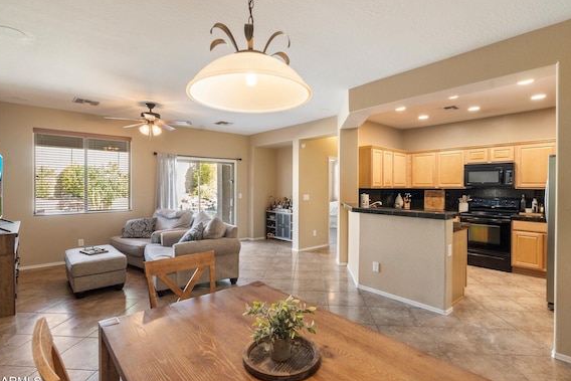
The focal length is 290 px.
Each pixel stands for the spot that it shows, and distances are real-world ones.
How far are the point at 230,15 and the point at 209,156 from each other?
4.95 metres

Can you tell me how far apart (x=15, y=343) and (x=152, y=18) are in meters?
3.03

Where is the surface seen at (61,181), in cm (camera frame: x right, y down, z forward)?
(-393, -16, 525)

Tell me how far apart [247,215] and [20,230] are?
171 inches

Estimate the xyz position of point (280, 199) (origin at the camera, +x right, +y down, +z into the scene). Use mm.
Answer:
(-117, 239, 7890)

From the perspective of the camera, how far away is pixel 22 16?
232 cm

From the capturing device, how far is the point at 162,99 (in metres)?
4.48

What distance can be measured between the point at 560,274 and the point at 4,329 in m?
4.97

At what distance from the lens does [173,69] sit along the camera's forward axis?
334 cm

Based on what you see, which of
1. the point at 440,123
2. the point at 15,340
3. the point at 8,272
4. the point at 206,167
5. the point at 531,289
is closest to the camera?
the point at 15,340

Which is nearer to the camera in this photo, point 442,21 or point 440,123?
point 442,21

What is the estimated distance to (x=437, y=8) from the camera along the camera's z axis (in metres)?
2.15

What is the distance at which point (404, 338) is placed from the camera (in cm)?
270

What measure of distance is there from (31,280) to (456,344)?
216 inches

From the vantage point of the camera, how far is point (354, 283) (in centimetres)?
417

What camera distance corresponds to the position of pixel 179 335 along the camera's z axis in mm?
1332

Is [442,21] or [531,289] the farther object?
[531,289]

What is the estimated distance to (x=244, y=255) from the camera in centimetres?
593

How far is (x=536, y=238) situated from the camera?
14.7 feet

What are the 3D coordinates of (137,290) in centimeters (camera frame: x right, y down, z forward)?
(-198, 133, 399)

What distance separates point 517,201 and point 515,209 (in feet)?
0.49

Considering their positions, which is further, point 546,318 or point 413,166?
point 413,166

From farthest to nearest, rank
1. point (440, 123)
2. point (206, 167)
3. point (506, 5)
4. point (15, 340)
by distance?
point (206, 167)
point (440, 123)
point (15, 340)
point (506, 5)
